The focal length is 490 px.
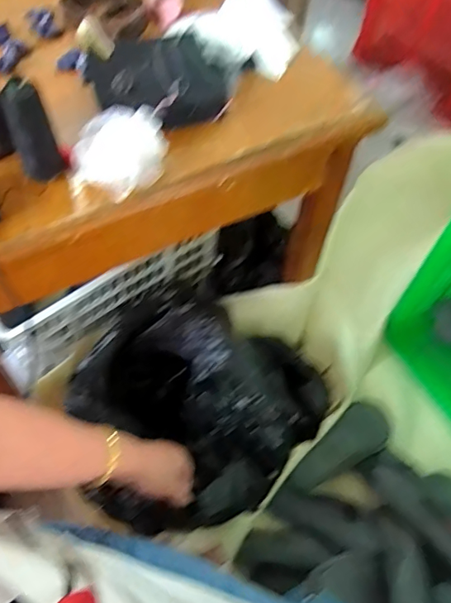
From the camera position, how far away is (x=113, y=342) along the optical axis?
2.711 feet

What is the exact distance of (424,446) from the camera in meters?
0.994

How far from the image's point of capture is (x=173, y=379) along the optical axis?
854 millimetres

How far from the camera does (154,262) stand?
37.16 inches

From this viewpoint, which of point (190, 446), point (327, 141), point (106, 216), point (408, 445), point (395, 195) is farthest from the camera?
point (395, 195)

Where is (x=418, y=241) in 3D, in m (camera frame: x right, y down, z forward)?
(0.433, -0.134, 1.204)

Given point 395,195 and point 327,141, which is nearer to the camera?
point 327,141

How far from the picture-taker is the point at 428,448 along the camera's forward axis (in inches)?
39.10

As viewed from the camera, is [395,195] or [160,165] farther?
[395,195]

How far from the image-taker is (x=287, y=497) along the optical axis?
91.0cm

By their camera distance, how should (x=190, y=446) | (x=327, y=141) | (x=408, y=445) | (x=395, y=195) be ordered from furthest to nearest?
1. (x=395, y=195)
2. (x=408, y=445)
3. (x=190, y=446)
4. (x=327, y=141)

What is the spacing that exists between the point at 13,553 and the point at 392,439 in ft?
2.592

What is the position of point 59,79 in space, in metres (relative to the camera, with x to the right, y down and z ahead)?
(-0.228, -0.297, 0.649)

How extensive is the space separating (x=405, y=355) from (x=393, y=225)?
32.3cm

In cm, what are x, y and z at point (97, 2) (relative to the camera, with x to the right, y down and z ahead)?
(-19.4, -43.9, 72.8)

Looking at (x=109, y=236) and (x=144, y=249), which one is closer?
(x=109, y=236)

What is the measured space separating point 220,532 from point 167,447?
30.3 centimetres

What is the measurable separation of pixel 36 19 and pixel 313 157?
1.501 feet

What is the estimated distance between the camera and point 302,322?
39.81 inches

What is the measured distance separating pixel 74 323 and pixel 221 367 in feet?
1.094

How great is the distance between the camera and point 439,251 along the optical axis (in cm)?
91.5

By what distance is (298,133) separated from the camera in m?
0.609

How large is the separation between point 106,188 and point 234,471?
0.415m
